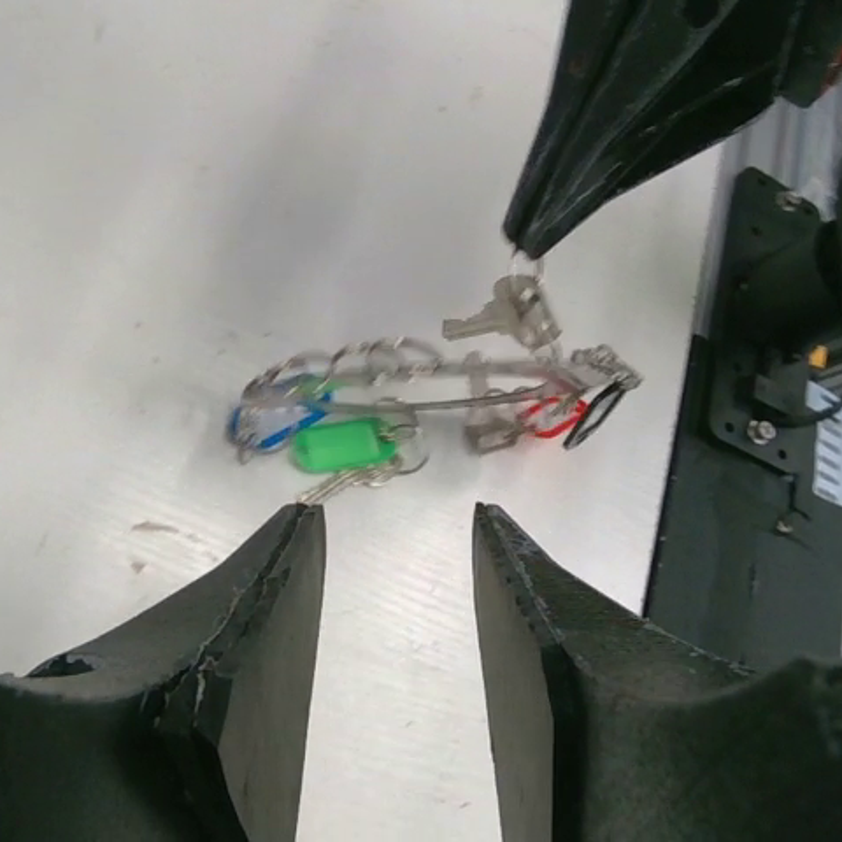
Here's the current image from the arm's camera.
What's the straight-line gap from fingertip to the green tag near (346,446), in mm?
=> 186 mm
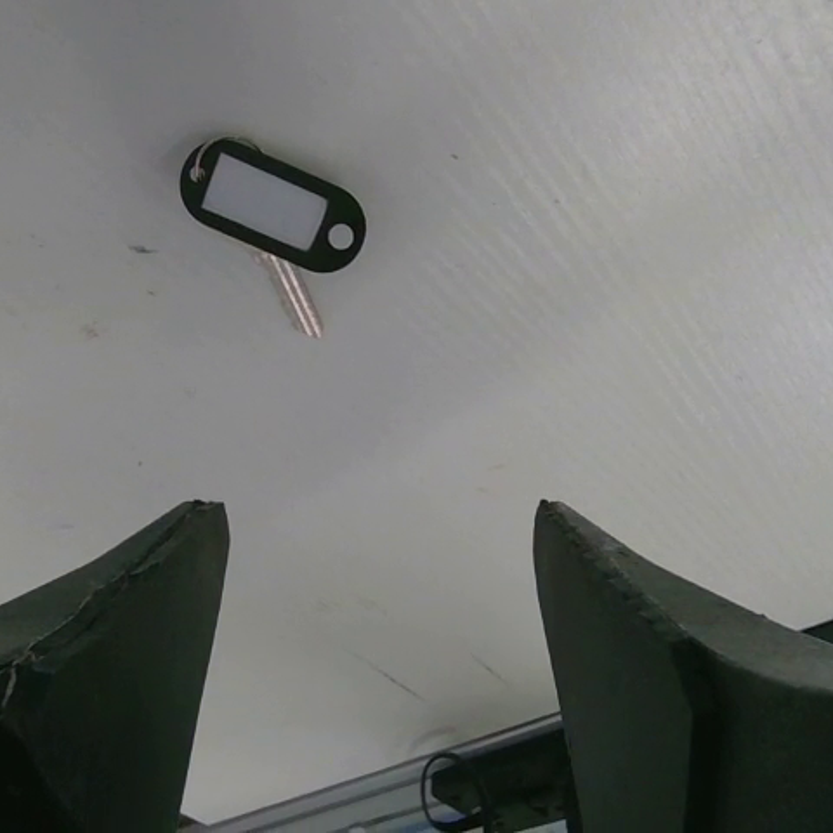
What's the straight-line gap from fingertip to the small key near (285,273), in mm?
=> 91 mm
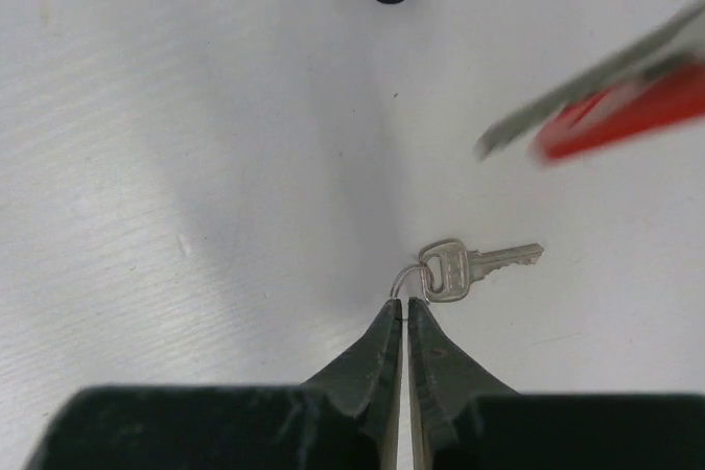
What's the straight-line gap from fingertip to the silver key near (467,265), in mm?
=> 45 mm
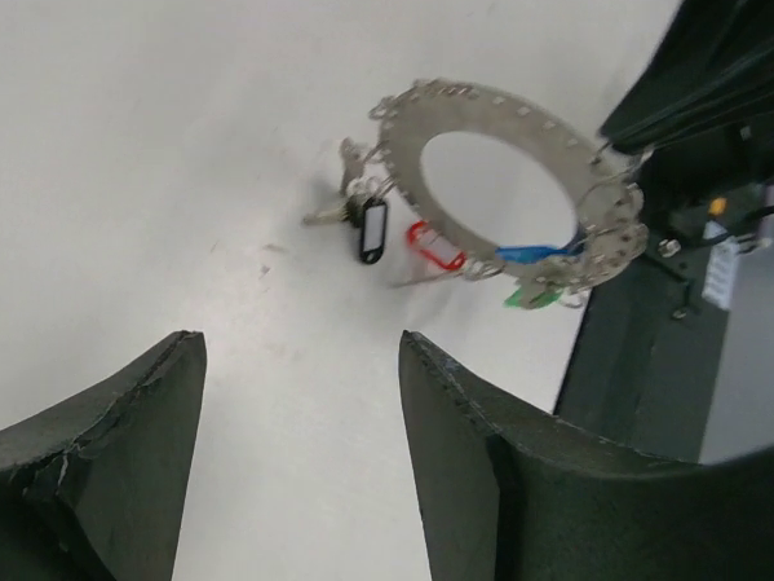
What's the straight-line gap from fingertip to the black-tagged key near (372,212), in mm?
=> 238 mm
